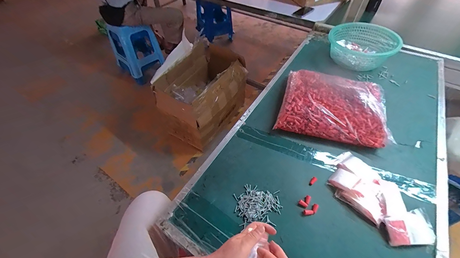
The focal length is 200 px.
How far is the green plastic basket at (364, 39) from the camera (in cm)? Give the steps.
Edge pixels: (329, 47), (402, 46)
Actual span ≈ 32.6 cm
Apparent span = √((402 - 329)² + (47 - 46)²) = 73 px
Distance from the camera = focal length · actual span / apparent span = 200 · 32.6 / 73 = 89.3 cm
